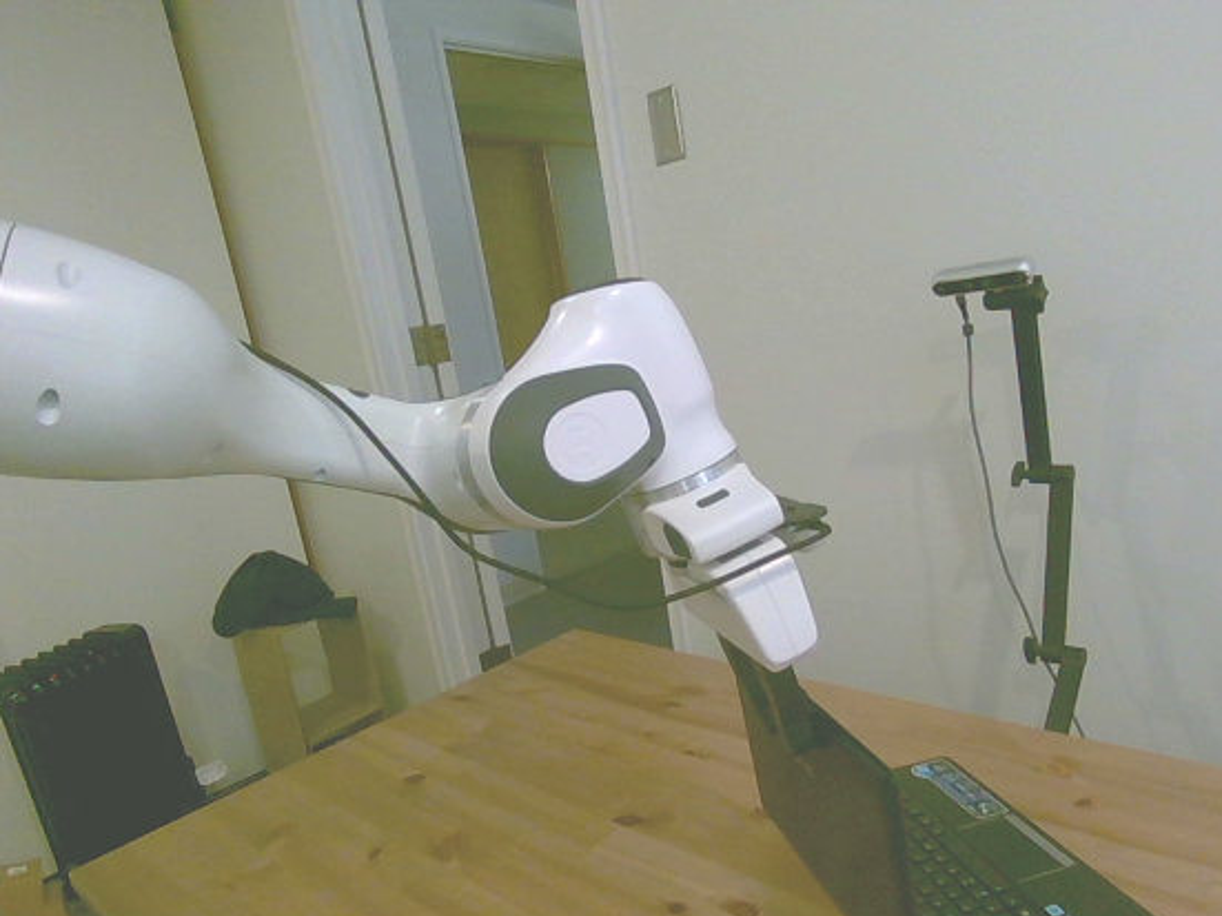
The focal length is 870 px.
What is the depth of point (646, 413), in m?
0.521
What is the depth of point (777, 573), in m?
0.530
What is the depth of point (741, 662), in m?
0.665
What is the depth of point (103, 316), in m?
0.365
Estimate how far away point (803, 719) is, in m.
0.614
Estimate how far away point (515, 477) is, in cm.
48.7
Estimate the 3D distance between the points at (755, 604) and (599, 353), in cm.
17.7
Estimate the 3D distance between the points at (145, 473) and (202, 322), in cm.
7.5
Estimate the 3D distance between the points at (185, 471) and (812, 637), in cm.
35.1
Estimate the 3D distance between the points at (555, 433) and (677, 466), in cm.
9.6
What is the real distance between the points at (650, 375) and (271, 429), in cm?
22.0
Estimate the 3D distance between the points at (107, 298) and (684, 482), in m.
0.311
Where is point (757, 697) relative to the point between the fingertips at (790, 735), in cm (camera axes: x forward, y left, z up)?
1.7, 2.4, 2.5
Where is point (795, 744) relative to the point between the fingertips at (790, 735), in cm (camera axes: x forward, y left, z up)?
-3.9, 0.0, 0.3
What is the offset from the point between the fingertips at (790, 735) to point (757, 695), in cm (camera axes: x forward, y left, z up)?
1.7, 2.4, 2.7
